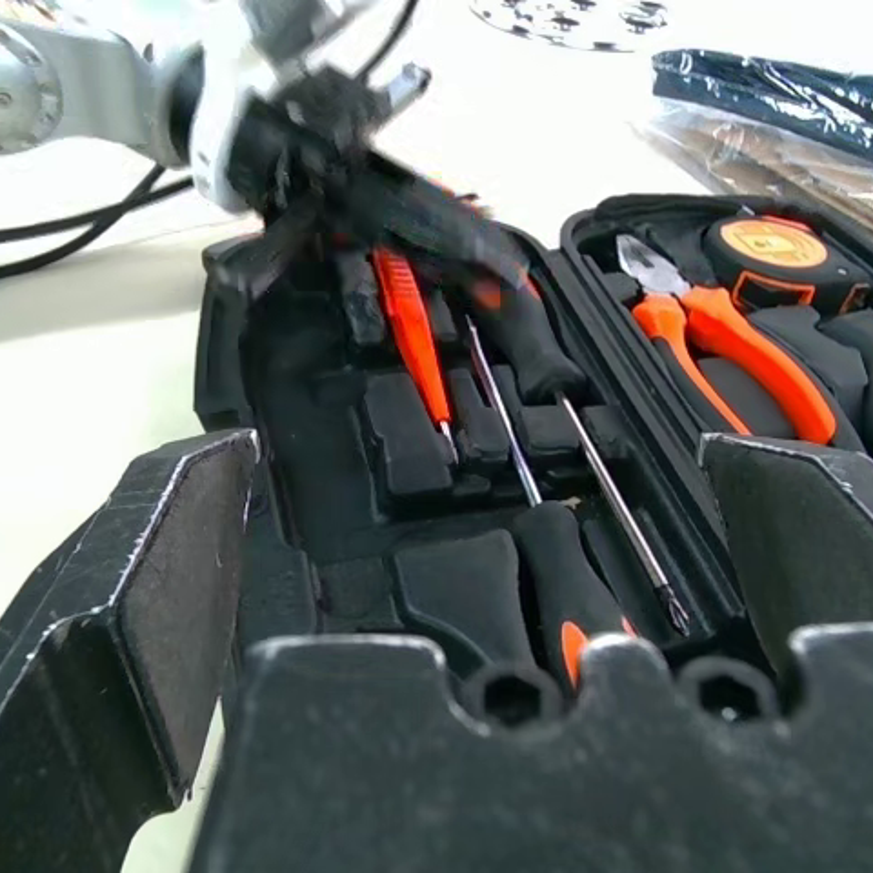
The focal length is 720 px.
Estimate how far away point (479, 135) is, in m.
0.452
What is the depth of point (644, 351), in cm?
26.1
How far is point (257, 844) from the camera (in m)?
0.040
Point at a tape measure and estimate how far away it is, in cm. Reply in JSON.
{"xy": [770, 246], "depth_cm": 31.2}
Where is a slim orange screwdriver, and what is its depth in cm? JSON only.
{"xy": [410, 339], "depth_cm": 25.9}
